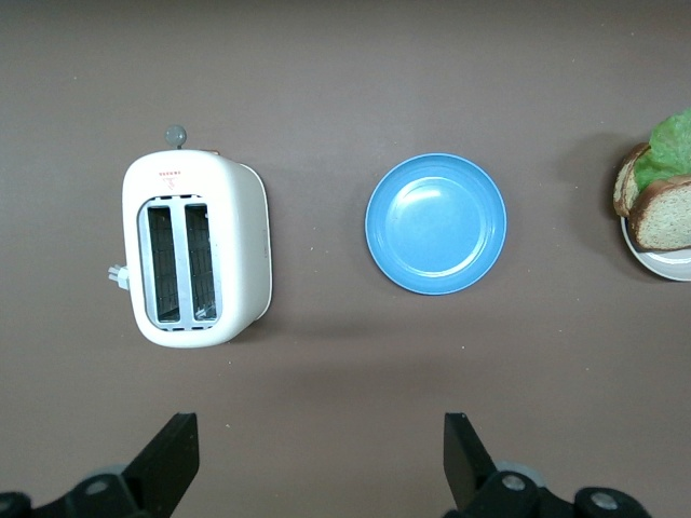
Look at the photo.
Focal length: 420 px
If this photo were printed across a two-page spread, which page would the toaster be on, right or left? Left.
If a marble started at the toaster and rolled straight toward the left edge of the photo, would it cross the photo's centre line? No.
